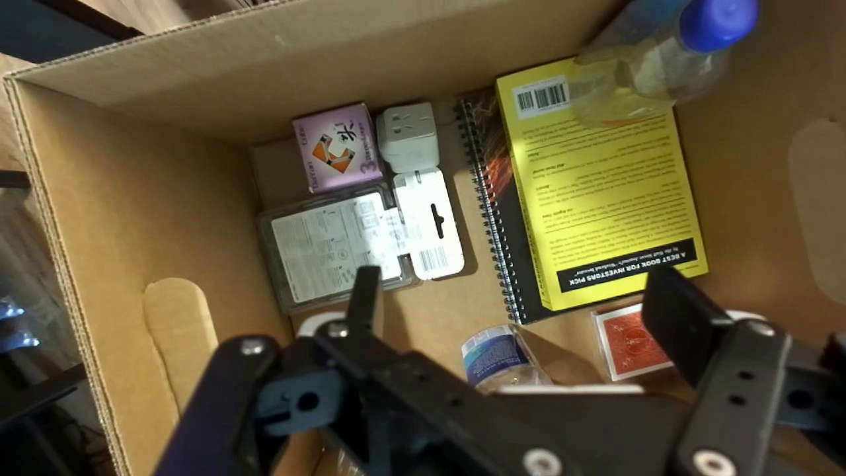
Query: Could you tell me how far apart the flat yellow paper book @ (594, 186) and the purple box @ (338, 149) really are? (in inches) Round it. Answer in a sentence.
Result: My estimate is 9 inches.
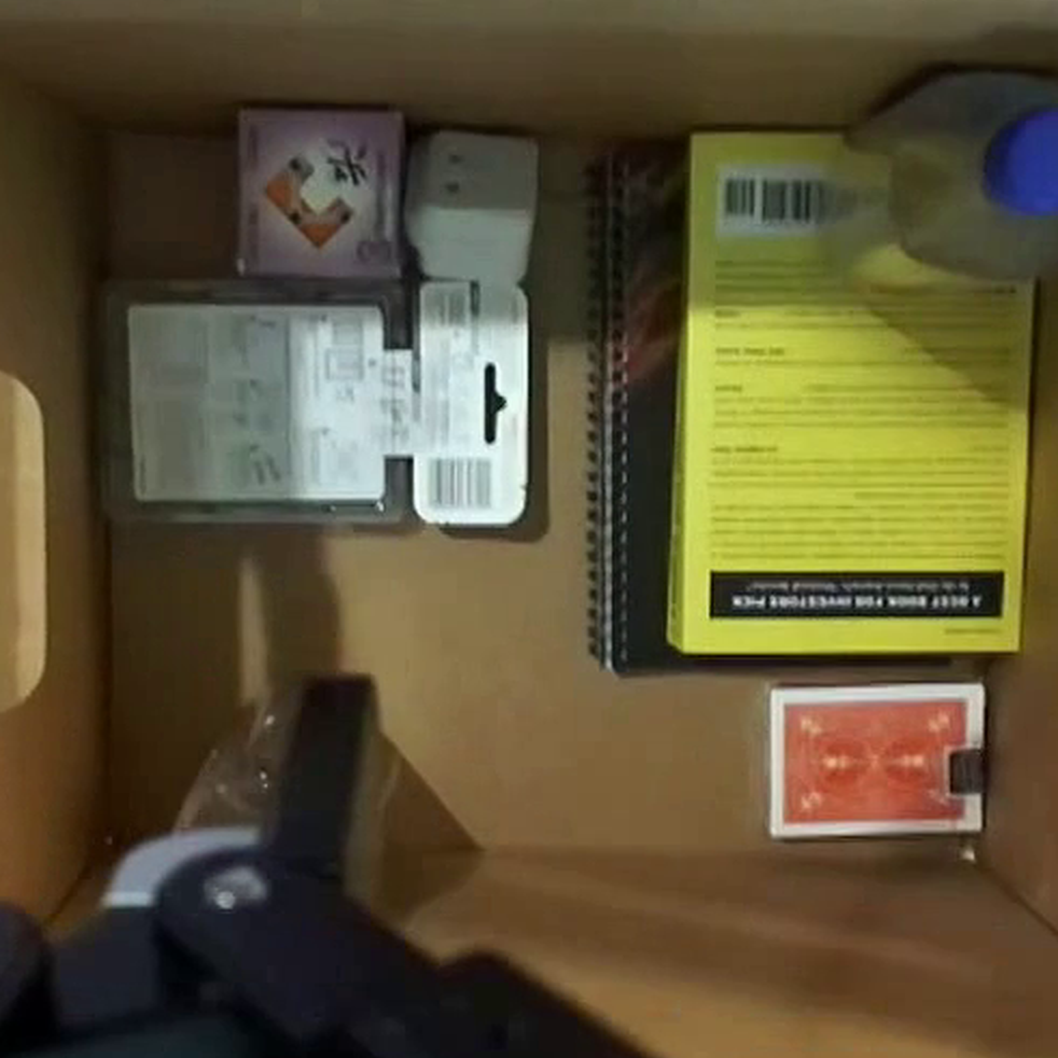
Query: Could you tell me how far apart the yellow book @ (856, 455) and the red card pack @ (875, 761) really are? (in inches) Round it. Answer in a sentence.
Result: My estimate is 5 inches.
